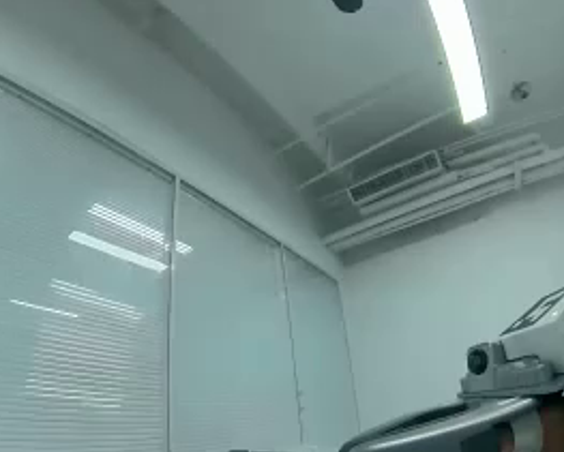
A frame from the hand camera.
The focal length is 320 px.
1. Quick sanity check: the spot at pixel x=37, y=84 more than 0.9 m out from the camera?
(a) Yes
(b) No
(a) Yes
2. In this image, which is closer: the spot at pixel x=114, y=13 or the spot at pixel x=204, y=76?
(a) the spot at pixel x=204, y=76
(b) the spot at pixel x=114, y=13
(b) the spot at pixel x=114, y=13
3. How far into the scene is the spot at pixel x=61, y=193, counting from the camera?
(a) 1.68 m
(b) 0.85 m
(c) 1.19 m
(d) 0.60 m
(c) 1.19 m
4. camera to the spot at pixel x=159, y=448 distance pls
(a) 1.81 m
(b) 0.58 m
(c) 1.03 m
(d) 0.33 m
(c) 1.03 m
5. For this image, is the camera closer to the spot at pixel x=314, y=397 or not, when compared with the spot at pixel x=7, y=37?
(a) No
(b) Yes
(a) No
